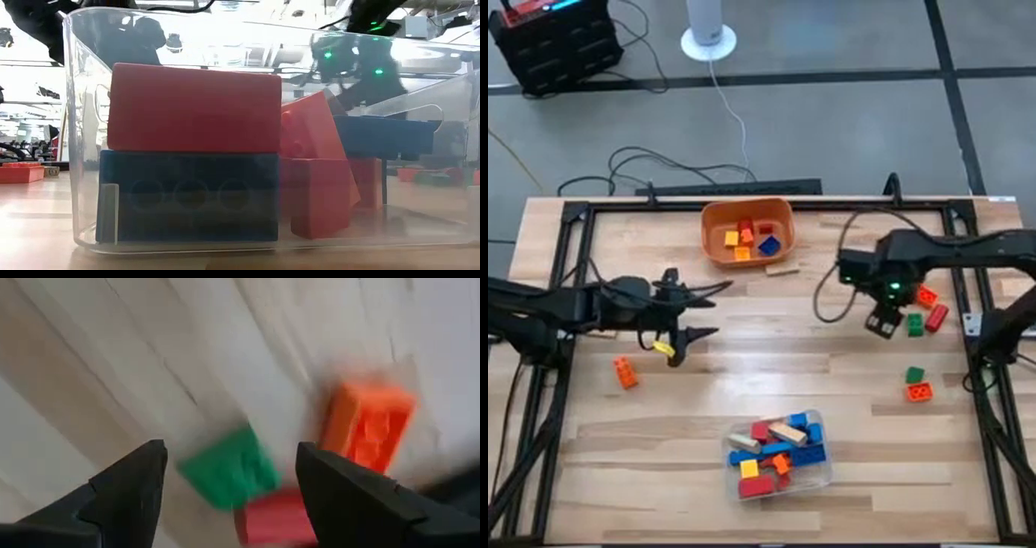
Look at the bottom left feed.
am i left of the orange block at [369, 420]
Answer in JSON.
Answer: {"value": true}
Depth estimate for the orange block at [369, 420], please. [cm] Answer in JSON.
Answer: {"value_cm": 16.9}
how far ahead of the gripper tips is the green block at [228, 468] along its axis
[cm] Answer in JSON.
Answer: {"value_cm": 6.4}
Is the robot's tool lined up with the green block at [228, 468], allowing 2.1 cm of error? Answer in JSON.
Answer: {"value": false}
